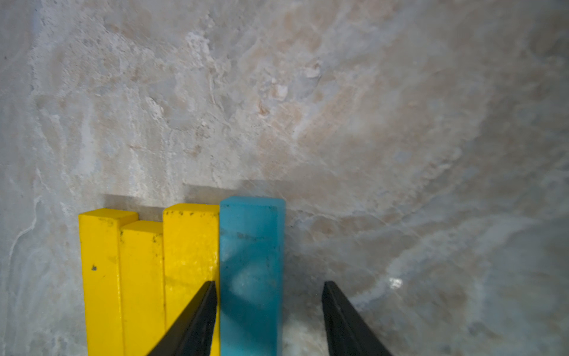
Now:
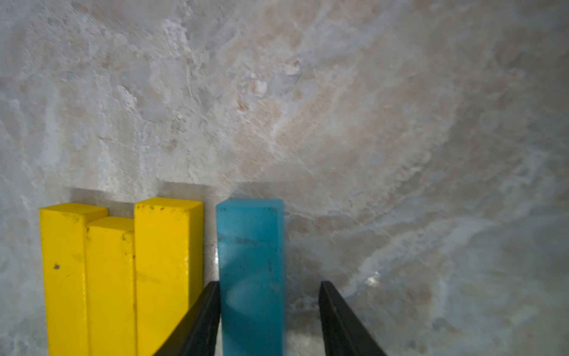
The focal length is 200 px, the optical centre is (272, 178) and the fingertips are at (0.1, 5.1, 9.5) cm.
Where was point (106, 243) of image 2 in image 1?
[138, 245]
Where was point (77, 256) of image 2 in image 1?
[112, 258]
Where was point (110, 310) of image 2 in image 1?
[142, 309]
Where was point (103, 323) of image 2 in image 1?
[136, 321]
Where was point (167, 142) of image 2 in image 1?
[192, 148]
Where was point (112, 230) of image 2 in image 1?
[143, 233]
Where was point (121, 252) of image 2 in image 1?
[151, 254]
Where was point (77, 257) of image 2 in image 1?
[112, 259]
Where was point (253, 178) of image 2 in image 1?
[276, 180]
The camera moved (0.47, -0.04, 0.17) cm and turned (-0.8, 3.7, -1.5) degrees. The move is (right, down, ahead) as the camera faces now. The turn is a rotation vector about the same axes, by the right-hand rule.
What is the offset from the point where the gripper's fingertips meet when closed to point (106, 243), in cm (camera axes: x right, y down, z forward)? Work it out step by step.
In image 1: (138, 245)
Lens distortion: small, but non-square pixels can throw off triangulation
Estimated depth ≈ 10.0 cm
Right of the camera = (x - centre x) * depth / focal length = (106 - 272) * 10.0 / 200 = -8.3 cm
Down from the camera = (y - centre y) * depth / focal length = (243 - 178) * 10.0 / 200 = 3.2 cm
Offset = (right, down, depth) - fingertips = (-8.3, 3.2, 10.0) - (0.1, 5.1, 9.5) = (-8.4, -1.9, 0.5) cm
Between the fingers? no
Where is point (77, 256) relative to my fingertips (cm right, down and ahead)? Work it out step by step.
In image 1: (112, 258)
Lens distortion: small, but non-square pixels can throw off triangulation
Estimated depth ≈ 10.5 cm
Right of the camera ≈ -10.3 cm
Down from the camera ≈ 3.8 cm
Offset = (right, down, depth) - fingertips = (-10.3, 3.8, 10.5) - (0.1, 5.1, 9.5) = (-10.4, -1.3, 1.0) cm
Between the fingers? no
